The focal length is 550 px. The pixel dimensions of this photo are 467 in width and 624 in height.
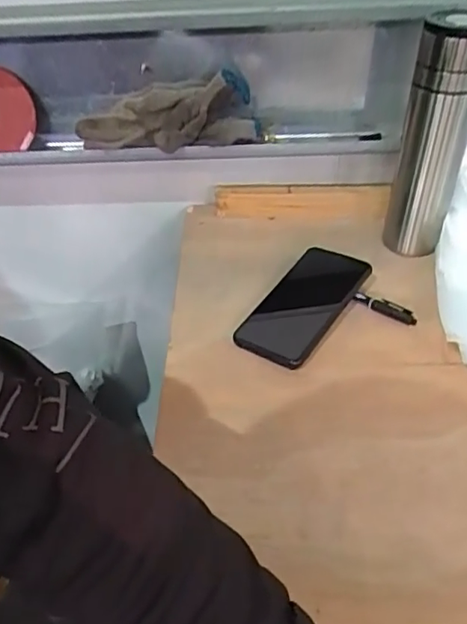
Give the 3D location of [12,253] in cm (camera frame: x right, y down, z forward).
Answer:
(-32.0, -8.4, 79.0)

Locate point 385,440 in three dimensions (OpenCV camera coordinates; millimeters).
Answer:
(126, 107, 452)

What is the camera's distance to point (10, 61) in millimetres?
632

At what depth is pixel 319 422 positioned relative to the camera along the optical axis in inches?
18.31

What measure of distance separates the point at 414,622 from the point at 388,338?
0.269 meters

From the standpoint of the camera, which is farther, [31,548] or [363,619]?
[363,619]

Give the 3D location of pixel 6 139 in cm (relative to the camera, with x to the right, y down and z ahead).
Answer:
(-26.8, -20.2, 65.2)

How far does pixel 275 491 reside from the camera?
416 millimetres

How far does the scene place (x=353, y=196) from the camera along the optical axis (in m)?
0.731

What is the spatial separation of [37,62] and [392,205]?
44.9 cm

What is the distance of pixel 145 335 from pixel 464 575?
634 mm

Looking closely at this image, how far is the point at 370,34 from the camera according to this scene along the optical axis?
2.275 feet

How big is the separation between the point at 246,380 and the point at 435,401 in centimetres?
16.8

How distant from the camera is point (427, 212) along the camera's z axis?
650mm

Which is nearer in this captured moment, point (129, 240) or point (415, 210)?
point (415, 210)

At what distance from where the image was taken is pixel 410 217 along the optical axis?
0.662 m

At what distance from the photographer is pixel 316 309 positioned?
84.2cm

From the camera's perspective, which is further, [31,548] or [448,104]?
[448,104]

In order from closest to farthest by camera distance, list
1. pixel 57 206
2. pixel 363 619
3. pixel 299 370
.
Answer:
pixel 363 619
pixel 299 370
pixel 57 206

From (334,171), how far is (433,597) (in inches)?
20.09

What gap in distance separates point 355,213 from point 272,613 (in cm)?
55.4

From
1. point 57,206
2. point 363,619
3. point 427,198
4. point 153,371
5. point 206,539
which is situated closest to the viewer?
point 206,539

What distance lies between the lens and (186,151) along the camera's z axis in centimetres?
65.8
